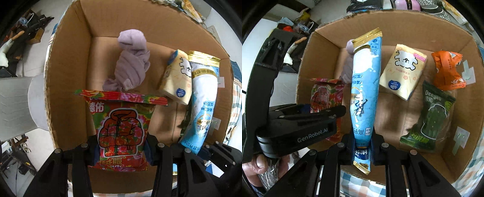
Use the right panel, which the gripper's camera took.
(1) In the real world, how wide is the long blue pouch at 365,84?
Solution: 25 mm.
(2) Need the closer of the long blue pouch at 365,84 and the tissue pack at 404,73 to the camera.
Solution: The long blue pouch.
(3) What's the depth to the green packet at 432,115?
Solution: 122 mm.
